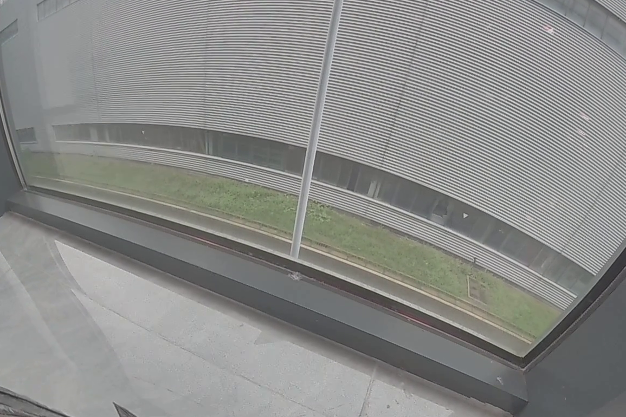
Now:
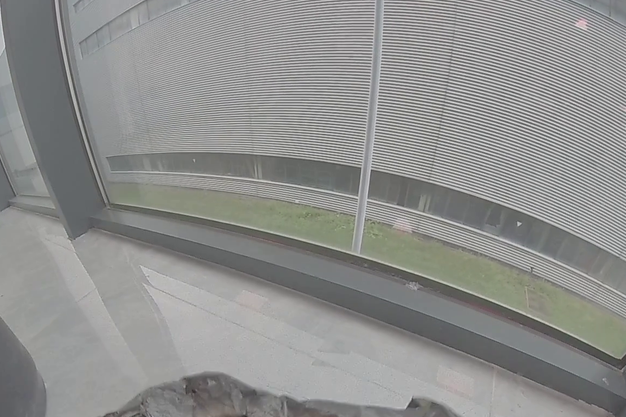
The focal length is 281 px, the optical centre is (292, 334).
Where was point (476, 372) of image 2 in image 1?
[354, 367]
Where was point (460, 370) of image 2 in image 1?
[337, 363]
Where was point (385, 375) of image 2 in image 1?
[254, 368]
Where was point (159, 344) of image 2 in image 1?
[48, 335]
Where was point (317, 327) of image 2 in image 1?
[196, 317]
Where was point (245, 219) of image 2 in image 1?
[143, 205]
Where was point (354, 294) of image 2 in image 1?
[234, 285]
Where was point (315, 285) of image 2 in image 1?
[199, 274]
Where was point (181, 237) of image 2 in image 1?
[83, 224]
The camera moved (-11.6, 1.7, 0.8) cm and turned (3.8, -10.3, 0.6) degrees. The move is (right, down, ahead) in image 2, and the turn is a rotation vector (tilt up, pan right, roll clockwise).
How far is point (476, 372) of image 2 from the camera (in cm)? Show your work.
In image 1: (354, 367)
Lens distortion: too large to triangulate
Depth ≈ 39.0 cm
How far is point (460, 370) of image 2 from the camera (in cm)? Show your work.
In image 1: (337, 363)
Lens distortion: too large to triangulate
Depth ≈ 39.6 cm
